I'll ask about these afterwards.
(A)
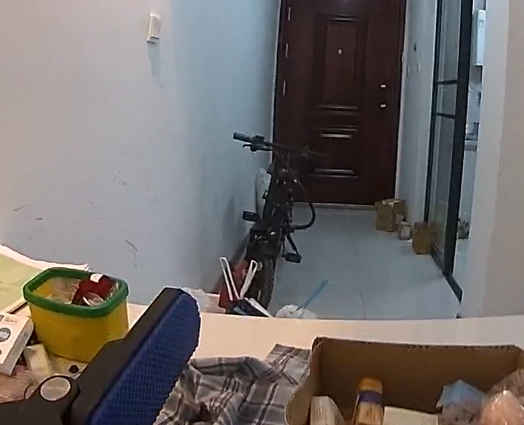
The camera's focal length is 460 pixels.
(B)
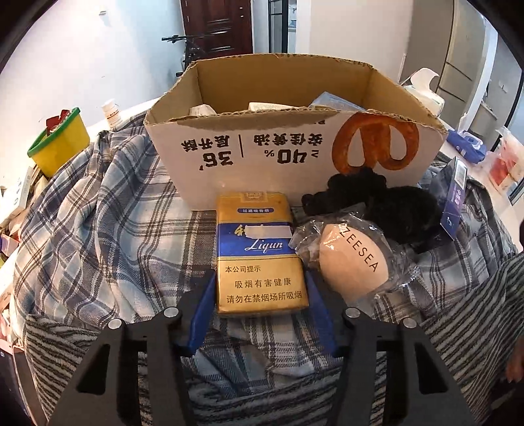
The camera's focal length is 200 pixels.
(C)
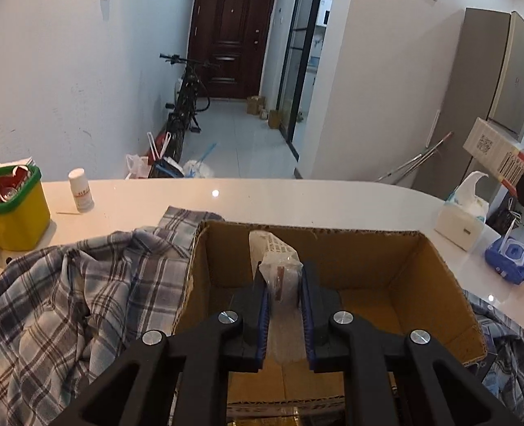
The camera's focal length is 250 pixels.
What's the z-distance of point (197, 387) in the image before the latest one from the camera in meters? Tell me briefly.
I'd estimate 0.08 meters.
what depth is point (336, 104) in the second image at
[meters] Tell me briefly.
Point (336, 104) in the second image sits about 0.15 meters away.
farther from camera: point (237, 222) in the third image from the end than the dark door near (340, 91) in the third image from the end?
No.
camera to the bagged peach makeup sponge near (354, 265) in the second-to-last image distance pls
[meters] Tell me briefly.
0.09 meters or so.
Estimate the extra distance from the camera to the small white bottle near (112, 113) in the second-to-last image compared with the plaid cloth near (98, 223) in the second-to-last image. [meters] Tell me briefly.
The gap is 0.16 meters.
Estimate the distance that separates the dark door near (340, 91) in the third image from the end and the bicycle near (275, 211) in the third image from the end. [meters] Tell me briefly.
About 2.02 meters, straight-line.
